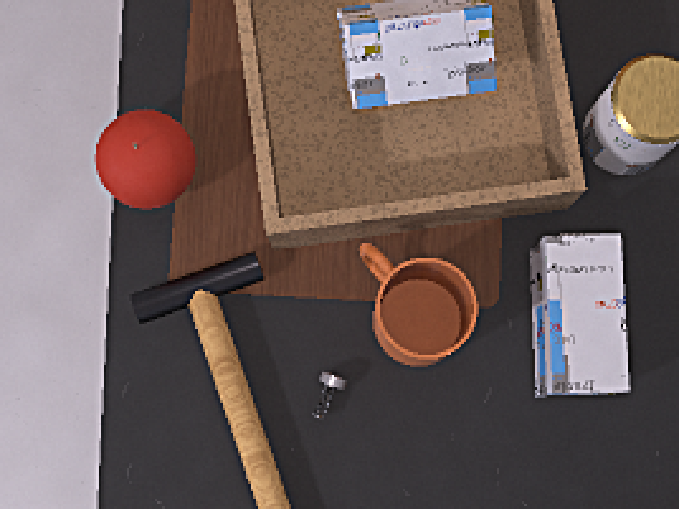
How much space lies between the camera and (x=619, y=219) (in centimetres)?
90.2

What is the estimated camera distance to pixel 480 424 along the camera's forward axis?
0.88 metres

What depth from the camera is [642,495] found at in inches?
33.97

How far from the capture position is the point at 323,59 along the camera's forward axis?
3.035 feet

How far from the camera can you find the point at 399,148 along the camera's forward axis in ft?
2.99

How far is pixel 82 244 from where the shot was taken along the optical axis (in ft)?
5.46

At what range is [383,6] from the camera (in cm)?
87.6

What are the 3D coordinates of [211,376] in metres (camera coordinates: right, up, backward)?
(-0.109, -0.104, -0.885)

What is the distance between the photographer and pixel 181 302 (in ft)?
2.86

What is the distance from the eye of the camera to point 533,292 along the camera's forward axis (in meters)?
0.88
